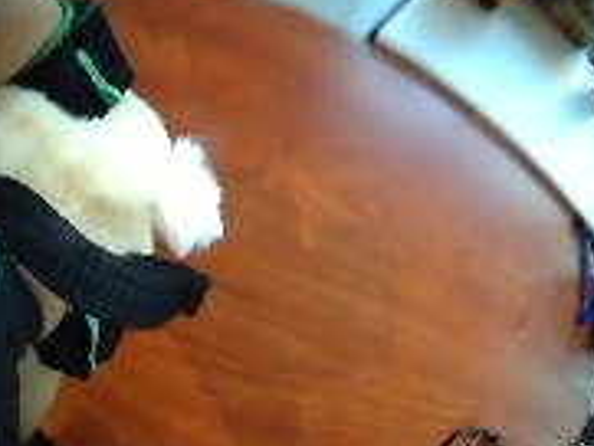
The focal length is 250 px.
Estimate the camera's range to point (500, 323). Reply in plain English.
Relative to the camera, point (500, 323) sits at a depth of 17.0 centimeters.

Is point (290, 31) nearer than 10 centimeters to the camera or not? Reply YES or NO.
NO

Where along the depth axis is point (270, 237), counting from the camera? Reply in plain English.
Point (270, 237) has a depth from the camera of 17.7 centimeters.

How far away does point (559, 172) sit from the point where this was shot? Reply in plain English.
The range from the camera to point (559, 172) is 19.5 centimeters.

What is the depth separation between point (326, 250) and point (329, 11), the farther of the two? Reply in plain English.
Taking point (326, 250) as the reference, point (329, 11) is farther away by 4.9 centimeters.

